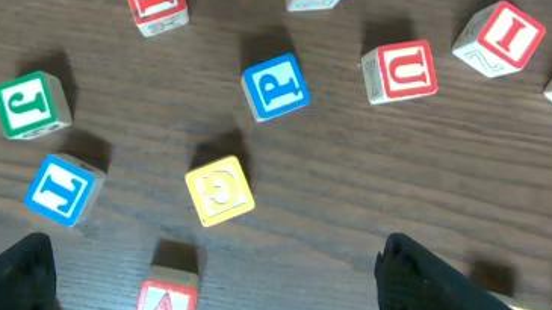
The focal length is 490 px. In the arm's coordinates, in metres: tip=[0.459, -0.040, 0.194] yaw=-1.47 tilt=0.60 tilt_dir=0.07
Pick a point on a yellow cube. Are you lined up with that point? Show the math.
Yellow cube: pixel (217, 183)
Going straight down, the gripper lands at: (203, 197)
Offset right in the image ≈ 0.008 m
Offset up in the image ≈ 0.007 m
Image right, in the arm's axes = (cos(yaw), sin(yaw)) = (cos(-1.47), sin(-1.47)) = (0.101, -0.995)
Image up, in the arm's axes = (-sin(yaw), cos(yaw)) = (0.995, 0.101)
Move = offset right · image right + offset up · image up = 0.008 · (0.101, -0.995) + 0.007 · (0.995, 0.101) = (0.008, -0.007) m
Target = tip + move = (0.459, -0.040) + (0.008, -0.007) = (0.467, -0.047) m
Distance to move = √(0.008² + (-0.007)²) = 0.011 m
Lined up (within 0.02 m)? 0.011 < 0.02, so yes
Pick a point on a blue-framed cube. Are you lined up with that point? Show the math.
Blue-framed cube: pixel (274, 82)
Going straight down, the gripper lands at: (203, 197)
Offset right in the image ≈ 0.038 m
Offset up in the image ≈ 0.062 m
Image right, in the arm's axes = (cos(yaw), sin(yaw)) = (cos(-1.47), sin(-1.47)) = (0.101, -0.995)
Image up, in the arm's axes = (-sin(yaw), cos(yaw)) = (0.995, 0.101)
Move = offset right · image right + offset up · image up = 0.038 · (0.101, -0.995) + 0.062 · (0.995, 0.101) = (0.066, -0.032) m
Target = tip + move = (0.459, -0.040) + (0.066, -0.032) = (0.525, -0.072) m
Distance to move = √(0.066² + (-0.032)²) = 0.073 m
Lined up (within 0.02 m)? 0.073 ≥ 0.02, so no
